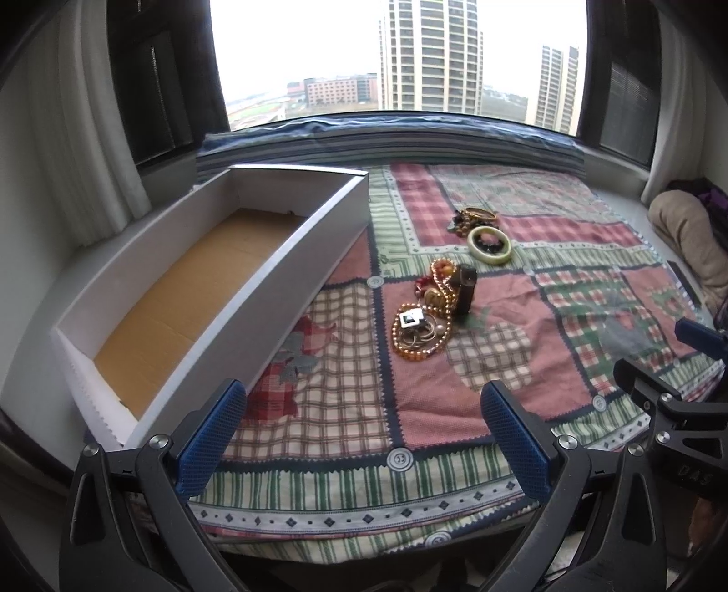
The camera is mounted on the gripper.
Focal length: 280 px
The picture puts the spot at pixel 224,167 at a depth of 64.3 cm.
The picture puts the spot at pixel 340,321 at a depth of 33.4 cm.
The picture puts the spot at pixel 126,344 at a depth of 31.9 cm.
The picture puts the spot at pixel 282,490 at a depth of 20.1 cm.
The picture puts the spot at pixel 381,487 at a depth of 20.5 cm.
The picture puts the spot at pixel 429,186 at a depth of 58.1 cm.
